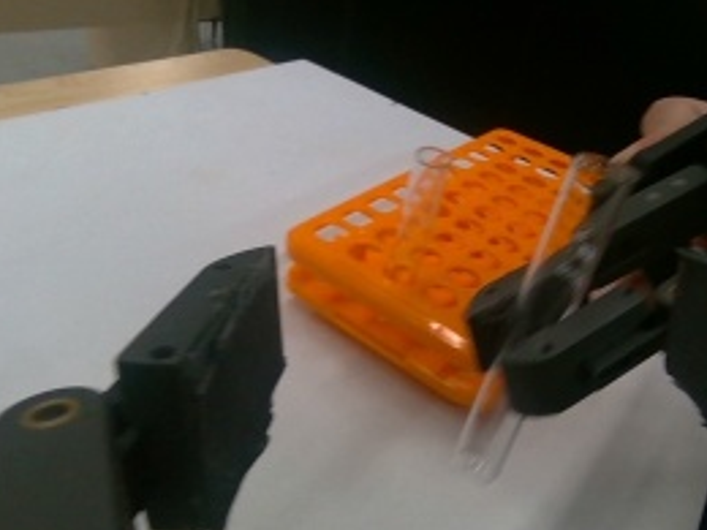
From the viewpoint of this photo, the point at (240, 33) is 1.45 m away.
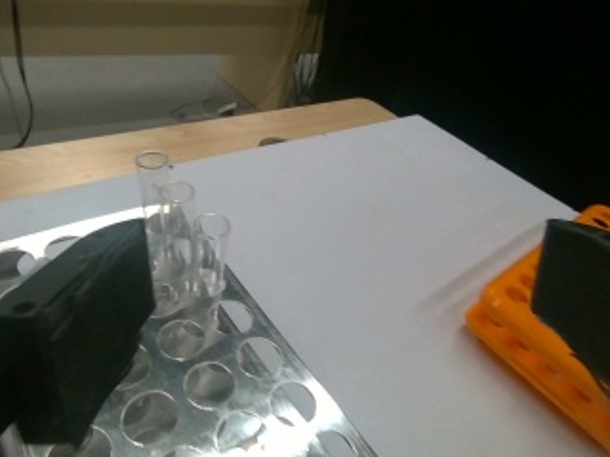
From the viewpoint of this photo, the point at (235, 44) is 1.63 m away.
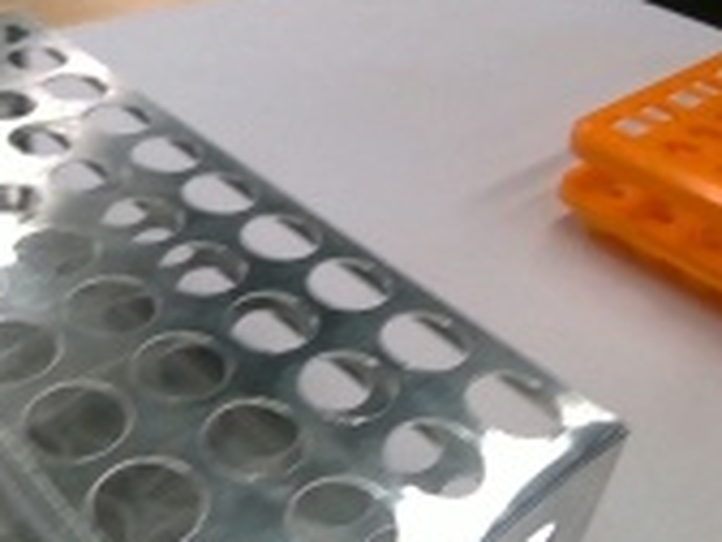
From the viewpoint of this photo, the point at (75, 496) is 0.15 m away.
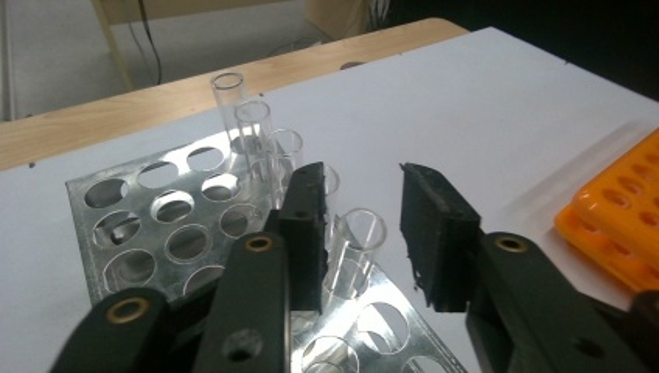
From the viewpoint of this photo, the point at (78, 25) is 1.92 m away.
